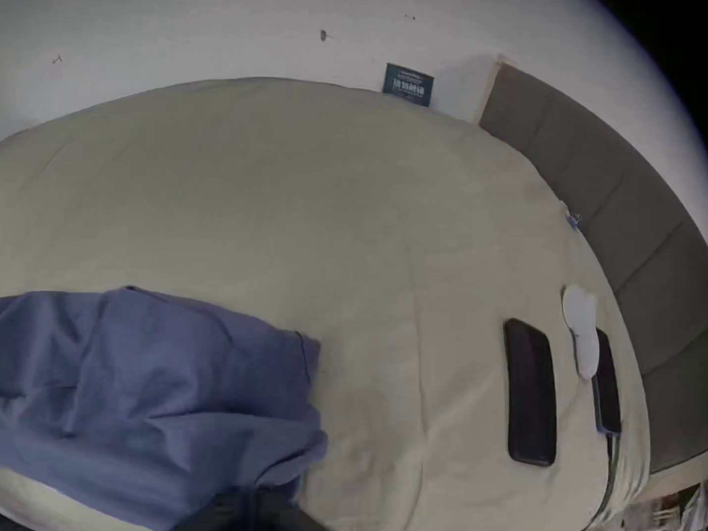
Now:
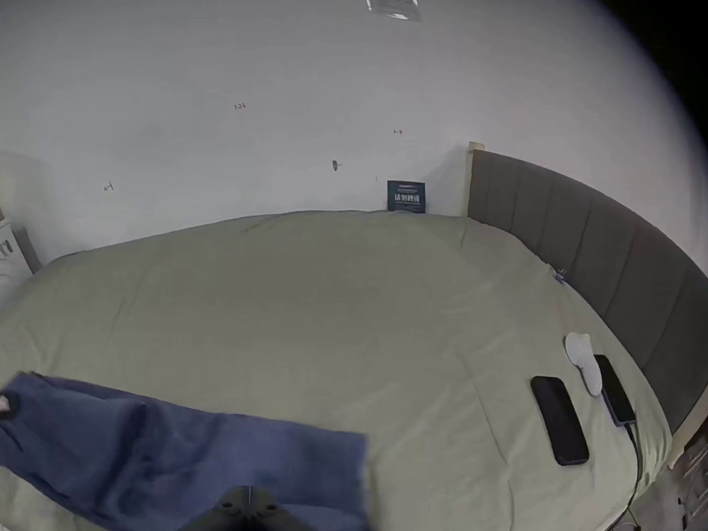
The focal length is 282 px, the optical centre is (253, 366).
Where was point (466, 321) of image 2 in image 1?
[432, 216]
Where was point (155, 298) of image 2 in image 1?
[60, 168]
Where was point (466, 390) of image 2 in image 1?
[399, 303]
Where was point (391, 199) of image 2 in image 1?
[388, 84]
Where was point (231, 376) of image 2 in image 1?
[87, 250]
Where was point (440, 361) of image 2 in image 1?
[372, 253]
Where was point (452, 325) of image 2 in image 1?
[408, 214]
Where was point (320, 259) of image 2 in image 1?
[263, 119]
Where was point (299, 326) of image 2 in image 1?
[190, 189]
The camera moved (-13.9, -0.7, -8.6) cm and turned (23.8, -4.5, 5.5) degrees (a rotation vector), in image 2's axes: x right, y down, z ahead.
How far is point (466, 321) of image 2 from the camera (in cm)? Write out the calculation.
Match in image 1: (432, 216)
Lens distortion: too large to triangulate
Depth ≈ 39.7 cm
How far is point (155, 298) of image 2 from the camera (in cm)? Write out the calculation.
Match in image 1: (60, 168)
Lens distortion: too large to triangulate
Depth ≈ 58.8 cm
